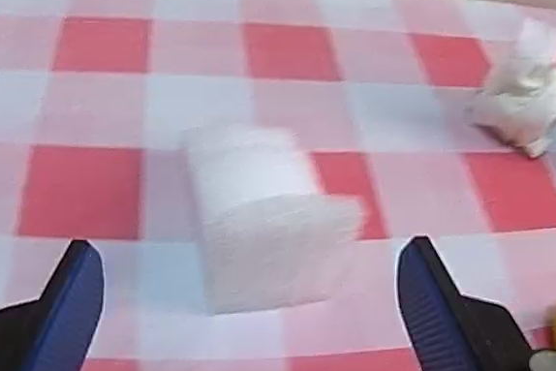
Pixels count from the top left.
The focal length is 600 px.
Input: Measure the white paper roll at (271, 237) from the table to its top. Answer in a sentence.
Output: I'd say 6.1 centimetres.
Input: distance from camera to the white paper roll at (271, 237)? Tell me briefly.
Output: Looks like 20.1 centimetres.
